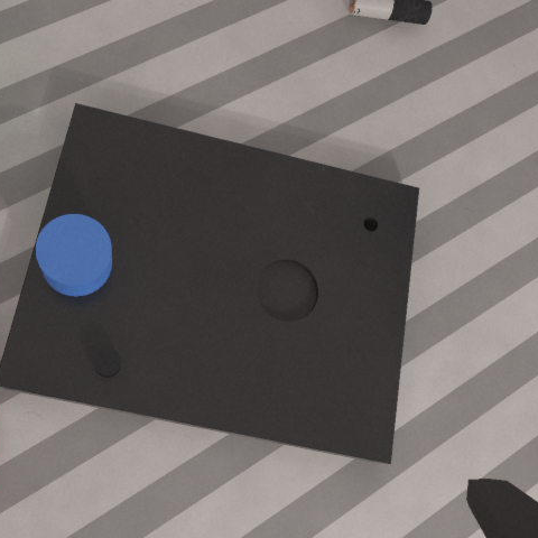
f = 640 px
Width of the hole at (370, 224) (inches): 0.3
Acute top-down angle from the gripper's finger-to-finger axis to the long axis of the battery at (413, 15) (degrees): 3
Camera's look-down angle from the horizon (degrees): 70
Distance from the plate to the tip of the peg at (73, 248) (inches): 0.9
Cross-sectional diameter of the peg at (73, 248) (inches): 1.4
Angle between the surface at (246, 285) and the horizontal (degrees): 0
